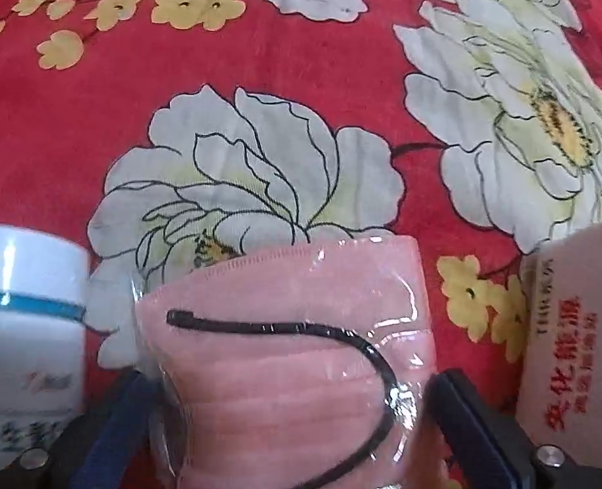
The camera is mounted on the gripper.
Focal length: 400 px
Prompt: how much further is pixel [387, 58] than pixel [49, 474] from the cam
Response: about 9cm

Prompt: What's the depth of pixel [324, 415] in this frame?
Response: about 9cm

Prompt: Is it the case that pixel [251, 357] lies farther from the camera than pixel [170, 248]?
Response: no

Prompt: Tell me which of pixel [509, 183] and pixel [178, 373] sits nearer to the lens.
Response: pixel [178, 373]

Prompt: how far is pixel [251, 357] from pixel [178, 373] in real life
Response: about 2cm

